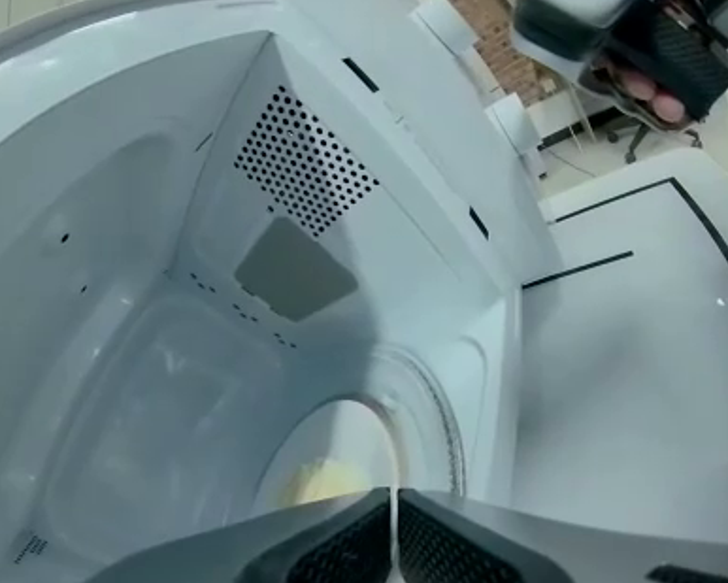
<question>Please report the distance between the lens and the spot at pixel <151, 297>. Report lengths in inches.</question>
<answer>Looks like 9.6 inches.</answer>
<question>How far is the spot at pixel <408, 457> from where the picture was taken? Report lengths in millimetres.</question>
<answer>I'd estimate 124 millimetres.</answer>
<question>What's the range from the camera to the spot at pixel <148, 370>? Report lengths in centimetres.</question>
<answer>Estimated at 22.9 centimetres.</answer>
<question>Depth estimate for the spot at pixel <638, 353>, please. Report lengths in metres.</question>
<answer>Roughly 0.115 metres.</answer>
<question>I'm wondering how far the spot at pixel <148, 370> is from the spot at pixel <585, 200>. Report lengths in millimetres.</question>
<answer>Close to 439 millimetres.</answer>
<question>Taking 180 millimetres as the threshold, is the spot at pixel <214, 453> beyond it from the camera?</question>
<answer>yes</answer>
